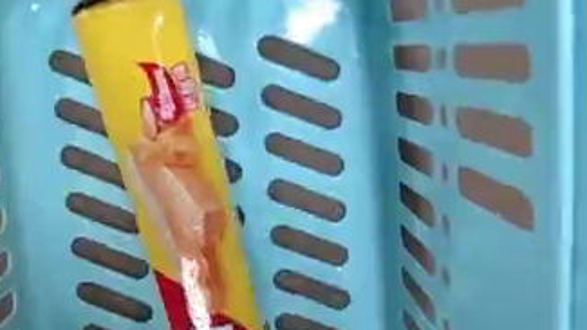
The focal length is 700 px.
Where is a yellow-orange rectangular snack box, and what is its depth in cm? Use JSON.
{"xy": [130, 27], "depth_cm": 21.8}
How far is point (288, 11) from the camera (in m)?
0.310
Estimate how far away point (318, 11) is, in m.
0.311
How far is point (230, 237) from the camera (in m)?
0.231
